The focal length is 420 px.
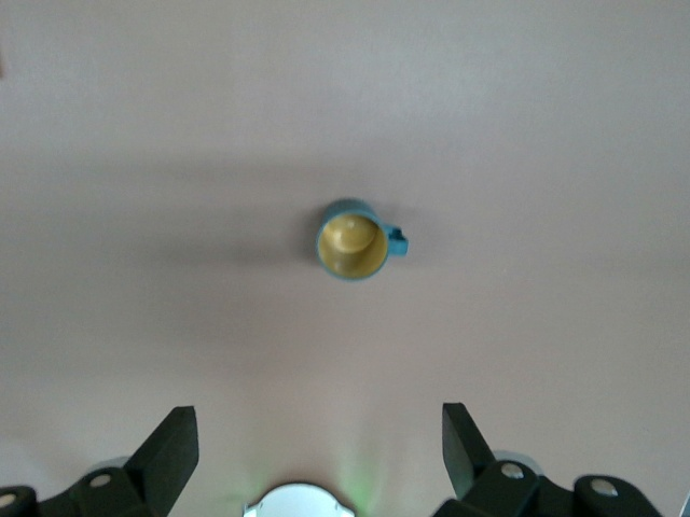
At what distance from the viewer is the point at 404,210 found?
21.42 inches

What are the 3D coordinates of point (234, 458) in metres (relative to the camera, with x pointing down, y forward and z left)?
(0.322, 0.674, 0.184)

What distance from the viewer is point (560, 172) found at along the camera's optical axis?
1.740 feet

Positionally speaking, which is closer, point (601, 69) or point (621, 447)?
point (601, 69)

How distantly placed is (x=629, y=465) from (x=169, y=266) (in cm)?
79.9

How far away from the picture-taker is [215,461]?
676 millimetres

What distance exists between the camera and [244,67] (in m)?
0.484

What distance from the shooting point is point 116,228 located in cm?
54.5

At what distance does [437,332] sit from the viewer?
60.4cm

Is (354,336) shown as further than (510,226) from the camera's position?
Yes

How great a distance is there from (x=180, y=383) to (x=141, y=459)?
56.3 cm

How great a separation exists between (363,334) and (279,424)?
206 mm

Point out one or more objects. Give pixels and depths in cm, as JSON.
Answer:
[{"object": "cup", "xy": [352, 240], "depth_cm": 54.1}]

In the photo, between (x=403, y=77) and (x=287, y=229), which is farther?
(x=287, y=229)

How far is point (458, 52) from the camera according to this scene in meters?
0.482

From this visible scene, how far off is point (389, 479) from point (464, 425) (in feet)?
2.127

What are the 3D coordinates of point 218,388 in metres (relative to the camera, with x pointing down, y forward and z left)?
(0.194, 0.629, 0.196)

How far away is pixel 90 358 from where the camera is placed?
609mm
